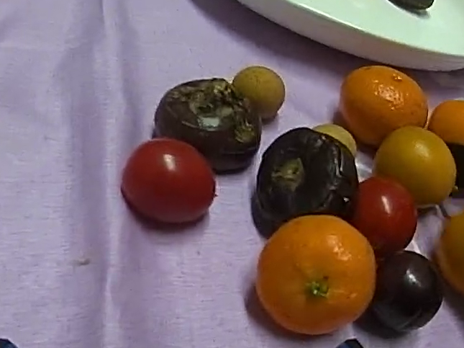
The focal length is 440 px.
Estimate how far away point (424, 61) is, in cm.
21.2
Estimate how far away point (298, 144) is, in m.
0.154
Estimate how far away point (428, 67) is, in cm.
21.8
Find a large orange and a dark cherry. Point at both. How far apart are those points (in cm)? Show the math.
Large orange: pixel (316, 264), depth: about 12.3 cm
Dark cherry: pixel (408, 287), depth: about 12.9 cm
Gap across the image: about 3.6 cm
Depth gap = 12.9 - 12.3 = 0.6 cm
Distance = sqrt(gap across the image^2 + depth gap^2) = sqrt(3.6^2 + 0.6^2) = 3.6 cm
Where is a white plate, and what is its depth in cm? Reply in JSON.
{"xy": [456, 34], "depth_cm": 27.5}
